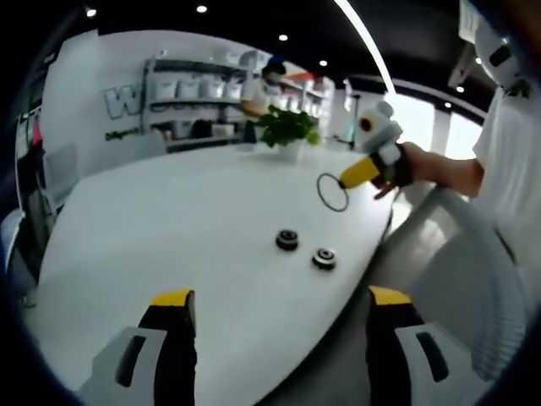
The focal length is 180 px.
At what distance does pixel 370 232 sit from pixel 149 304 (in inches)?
18.18

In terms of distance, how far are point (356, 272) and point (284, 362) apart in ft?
0.63

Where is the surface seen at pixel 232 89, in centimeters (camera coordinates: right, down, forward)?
(-60.4, -164.0, 204.6)

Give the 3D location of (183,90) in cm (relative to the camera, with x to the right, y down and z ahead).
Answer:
(-109.9, -137.4, 157.4)

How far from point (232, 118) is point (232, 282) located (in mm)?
3049

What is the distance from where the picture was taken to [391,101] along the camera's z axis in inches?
144.30

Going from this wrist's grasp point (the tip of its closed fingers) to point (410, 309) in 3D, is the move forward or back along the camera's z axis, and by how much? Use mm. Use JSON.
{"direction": "back", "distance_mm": 54}

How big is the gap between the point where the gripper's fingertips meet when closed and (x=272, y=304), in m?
0.12

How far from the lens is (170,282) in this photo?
8.51 inches

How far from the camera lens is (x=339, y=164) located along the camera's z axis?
106.5cm

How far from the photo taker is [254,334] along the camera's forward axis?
17.1cm

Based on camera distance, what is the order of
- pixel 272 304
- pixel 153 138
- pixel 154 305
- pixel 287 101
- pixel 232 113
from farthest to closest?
pixel 287 101 > pixel 232 113 > pixel 153 138 > pixel 272 304 > pixel 154 305

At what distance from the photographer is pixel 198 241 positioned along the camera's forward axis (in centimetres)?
30.8

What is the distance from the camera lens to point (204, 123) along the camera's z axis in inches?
79.48

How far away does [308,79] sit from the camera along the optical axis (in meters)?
3.11

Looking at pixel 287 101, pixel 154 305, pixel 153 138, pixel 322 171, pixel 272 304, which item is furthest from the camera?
pixel 287 101

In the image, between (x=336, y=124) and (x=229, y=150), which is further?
(x=336, y=124)

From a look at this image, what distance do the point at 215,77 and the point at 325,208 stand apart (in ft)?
9.43

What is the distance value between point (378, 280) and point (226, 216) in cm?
33.8

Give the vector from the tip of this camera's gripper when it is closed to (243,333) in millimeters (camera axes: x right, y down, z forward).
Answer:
(-42, 87, 54)

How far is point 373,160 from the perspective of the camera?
0.19m

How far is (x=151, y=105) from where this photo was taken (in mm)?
1554

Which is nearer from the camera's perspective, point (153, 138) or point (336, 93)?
point (153, 138)

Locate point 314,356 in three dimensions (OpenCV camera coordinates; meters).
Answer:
(0.044, 0.171, 0.152)

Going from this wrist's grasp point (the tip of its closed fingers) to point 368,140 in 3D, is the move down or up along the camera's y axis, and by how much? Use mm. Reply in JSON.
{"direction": "up", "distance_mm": 167}

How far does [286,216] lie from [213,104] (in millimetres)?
2774
